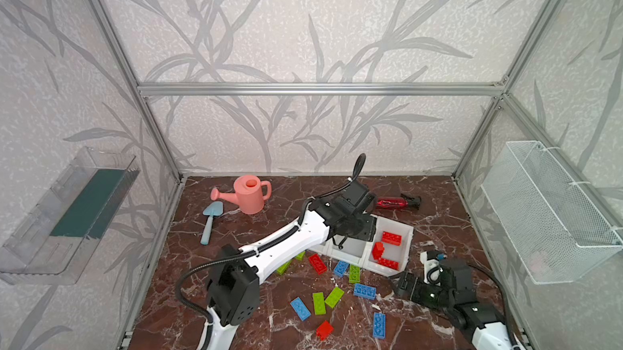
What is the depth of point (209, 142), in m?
1.146
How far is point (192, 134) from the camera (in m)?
1.118
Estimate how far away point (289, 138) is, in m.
1.140
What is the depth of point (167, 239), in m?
1.041
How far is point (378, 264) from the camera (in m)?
0.934
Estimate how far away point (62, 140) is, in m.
0.691
